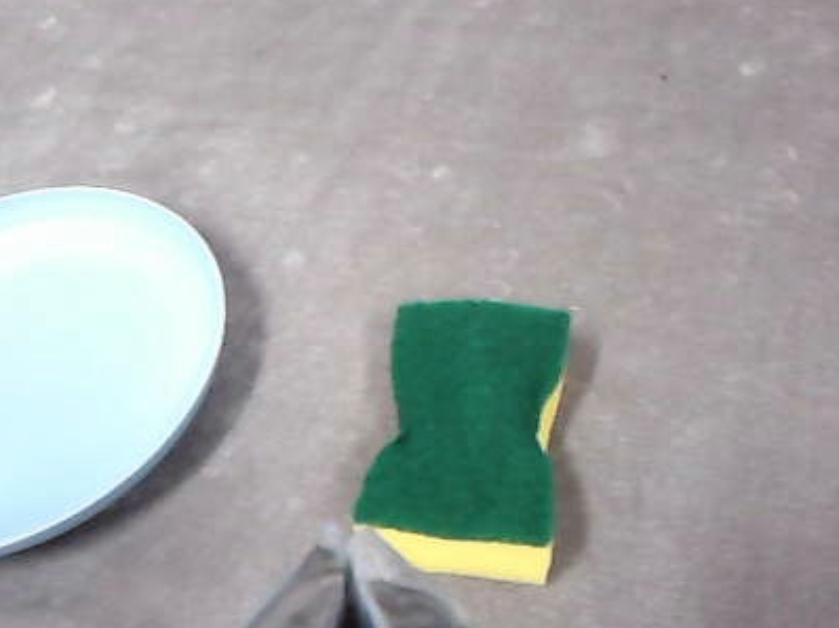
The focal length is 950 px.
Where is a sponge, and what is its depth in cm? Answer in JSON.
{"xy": [456, 494], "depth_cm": 31.6}
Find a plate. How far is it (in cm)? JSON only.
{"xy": [17, 359], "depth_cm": 42.6}
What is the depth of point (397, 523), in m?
0.315
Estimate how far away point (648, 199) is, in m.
0.425
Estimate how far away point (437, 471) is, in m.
0.323
